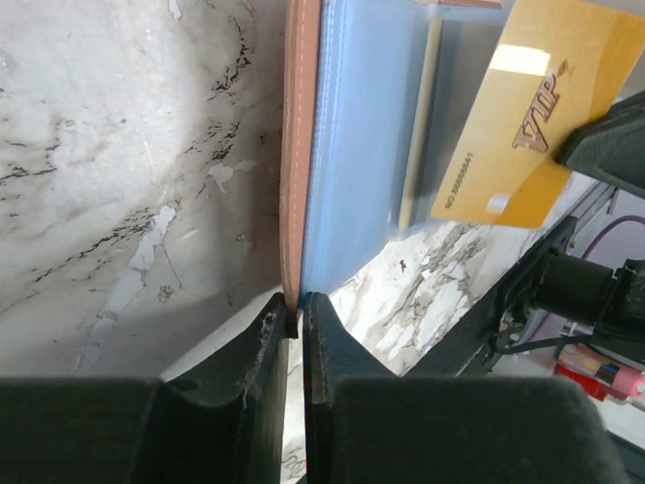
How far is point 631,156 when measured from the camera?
16.7 cm

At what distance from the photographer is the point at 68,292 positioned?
0.347 ft

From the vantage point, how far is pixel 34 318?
0.10m

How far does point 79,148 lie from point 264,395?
0.07m

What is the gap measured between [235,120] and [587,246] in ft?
2.23

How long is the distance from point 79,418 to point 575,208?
1.962 feet

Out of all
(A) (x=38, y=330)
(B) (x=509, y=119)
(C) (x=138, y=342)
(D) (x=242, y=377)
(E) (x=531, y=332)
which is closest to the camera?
(D) (x=242, y=377)

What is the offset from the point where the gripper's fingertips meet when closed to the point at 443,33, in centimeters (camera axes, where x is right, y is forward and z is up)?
(5.4, 1.9, 10.1)

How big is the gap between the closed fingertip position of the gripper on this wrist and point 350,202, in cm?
3.8

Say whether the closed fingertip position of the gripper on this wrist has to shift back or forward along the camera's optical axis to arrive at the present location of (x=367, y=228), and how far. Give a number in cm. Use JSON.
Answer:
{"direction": "forward", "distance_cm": 2.5}

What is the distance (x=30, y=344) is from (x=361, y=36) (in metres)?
0.12

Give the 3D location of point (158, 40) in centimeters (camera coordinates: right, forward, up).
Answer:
(-3.8, 10.2, 4.7)

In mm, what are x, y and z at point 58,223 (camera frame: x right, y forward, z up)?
(-60, 99, 4)

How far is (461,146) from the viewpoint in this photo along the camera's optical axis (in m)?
0.17

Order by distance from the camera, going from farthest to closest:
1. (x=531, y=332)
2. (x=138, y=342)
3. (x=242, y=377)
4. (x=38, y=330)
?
(x=531, y=332) > (x=138, y=342) > (x=38, y=330) > (x=242, y=377)

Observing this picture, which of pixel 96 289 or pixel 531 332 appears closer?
pixel 96 289

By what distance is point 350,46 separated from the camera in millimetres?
121

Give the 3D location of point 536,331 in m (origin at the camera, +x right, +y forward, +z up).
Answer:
(0.267, 0.540, -0.111)

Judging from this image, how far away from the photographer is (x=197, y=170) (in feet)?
0.40

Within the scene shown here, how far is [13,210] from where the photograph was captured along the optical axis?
0.09 m

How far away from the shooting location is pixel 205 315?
0.463ft

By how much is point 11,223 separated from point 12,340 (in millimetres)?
28

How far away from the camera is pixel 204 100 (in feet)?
0.38

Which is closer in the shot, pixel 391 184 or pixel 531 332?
pixel 391 184

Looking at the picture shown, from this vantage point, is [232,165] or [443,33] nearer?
[232,165]

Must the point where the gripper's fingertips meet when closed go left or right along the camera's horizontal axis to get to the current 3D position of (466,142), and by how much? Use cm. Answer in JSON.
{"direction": "right", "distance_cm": 6.3}

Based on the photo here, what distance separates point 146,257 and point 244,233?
0.03 m
